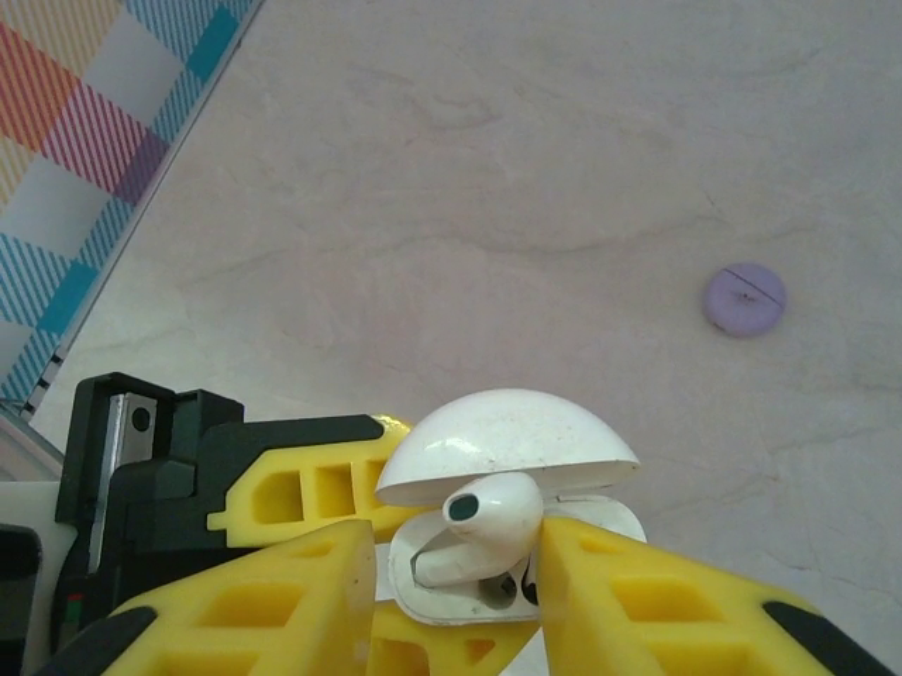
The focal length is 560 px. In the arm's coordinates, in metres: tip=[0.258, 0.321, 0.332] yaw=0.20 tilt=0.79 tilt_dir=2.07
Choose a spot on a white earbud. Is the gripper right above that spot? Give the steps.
White earbud: pixel (477, 524)
Spot straight below the gripper: (459, 546)
Gap right in the image ~ 0.006 m
Gap up in the image ~ 0.004 m
Image right, in the arm's axes = (cos(yaw), sin(yaw)) = (cos(0.20), sin(0.20)) = (0.980, 0.199)
Image up, in the arm's axes = (-sin(yaw), cos(yaw)) = (-0.199, 0.980)
Move = gap right * image right + gap up * image up = 0.006 * (0.980, 0.199) + 0.004 * (-0.199, 0.980) = (0.005, 0.005) m
New position = tip + move = (0.258, 0.321) + (0.005, 0.005) = (0.263, 0.326) m
Length of the move = sqrt(0.005**2 + 0.005**2) = 0.007 m
Lined up (within 0.02 m)? 0.007 < 0.02, so yes
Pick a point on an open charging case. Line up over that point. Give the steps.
Open charging case: pixel (508, 440)
Spot straight below the gripper: (459, 546)
Gap right in the image ~ 0.011 m
Gap up in the image ~ 0.017 m
Image right, in the arm's axes = (cos(yaw), sin(yaw)) = (cos(0.20), sin(0.20)) = (0.980, 0.199)
Image up, in the arm's axes = (-sin(yaw), cos(yaw)) = (-0.199, 0.980)
Move = gap right * image right + gap up * image up = 0.011 * (0.980, 0.199) + 0.017 * (-0.199, 0.980) = (0.007, 0.019) m
New position = tip + move = (0.258, 0.321) + (0.007, 0.019) = (0.265, 0.340) m
Length of the move = sqrt(0.007**2 + 0.019**2) = 0.02025 m
Already lined up (within 0.02 m)? 0.02025 >= 0.02, so no
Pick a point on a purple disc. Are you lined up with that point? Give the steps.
Purple disc: pixel (746, 299)
Spot straight below the gripper: (459, 546)
Gap right in the image ~ 0.120 m
Gap up in the image ~ 0.135 m
Image right, in the arm's axes = (cos(yaw), sin(yaw)) = (cos(0.20), sin(0.20)) = (0.980, 0.199)
Image up, in the arm's axes = (-sin(yaw), cos(yaw)) = (-0.199, 0.980)
Move = gap right * image right + gap up * image up = 0.120 * (0.980, 0.199) + 0.135 * (-0.199, 0.980) = (0.091, 0.156) m
New position = tip + move = (0.258, 0.321) + (0.091, 0.156) = (0.349, 0.477) m
Length of the move = sqrt(0.091**2 + 0.156**2) = 0.181 m
Lined up (within 0.02 m)? 0.181 >= 0.02, so no
